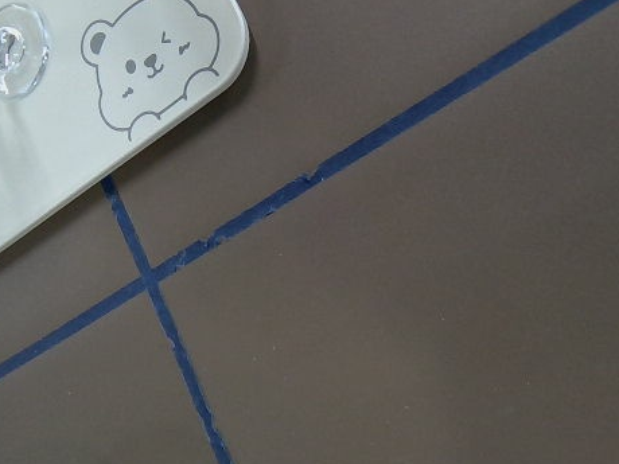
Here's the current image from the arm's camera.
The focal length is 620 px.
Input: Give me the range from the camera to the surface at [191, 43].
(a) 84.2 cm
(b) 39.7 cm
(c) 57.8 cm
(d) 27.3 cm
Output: b
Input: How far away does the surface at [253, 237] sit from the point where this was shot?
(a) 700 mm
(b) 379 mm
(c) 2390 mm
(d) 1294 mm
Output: b
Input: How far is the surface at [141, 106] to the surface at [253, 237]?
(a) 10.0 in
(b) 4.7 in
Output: b
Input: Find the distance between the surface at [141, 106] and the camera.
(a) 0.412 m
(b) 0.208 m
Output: a
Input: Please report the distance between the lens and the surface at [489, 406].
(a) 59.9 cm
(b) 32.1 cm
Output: b
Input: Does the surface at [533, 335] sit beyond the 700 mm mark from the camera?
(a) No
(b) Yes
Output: a
